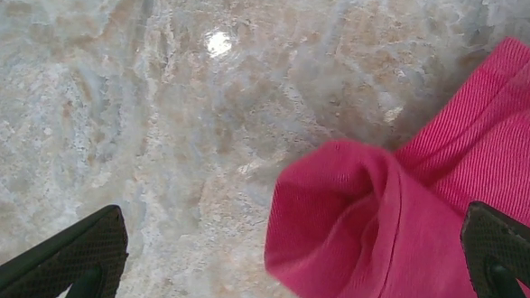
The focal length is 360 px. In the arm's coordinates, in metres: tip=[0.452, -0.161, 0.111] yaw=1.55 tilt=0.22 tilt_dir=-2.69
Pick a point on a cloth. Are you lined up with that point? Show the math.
Cloth: at (366, 219)
Going straight down, the gripper lands at: (312, 111)
Error right in the picture ≈ 0.027 m
Error up in the picture ≈ -0.042 m
Picture right, in the arm's axes = (cos(yaw), sin(yaw)) = (cos(1.55), sin(1.55)) = (0.021, 1.000)
Picture up, in the arm's axes = (-sin(yaw), cos(yaw)) = (-1.000, 0.021)
Move = error right * picture right + error up * picture up = 0.027 * (0.021, 1.000) + (-0.042) * (-1.000, 0.021) = (0.043, 0.026) m
Goal = tip + move = (0.452, -0.161) + (0.043, 0.026) = (0.495, -0.135) m
Length of the move = sqrt(0.043^2 + 0.026^2) = 0.050 m
Lined up (within 0.02 m)? 0.050 >= 0.02, so no
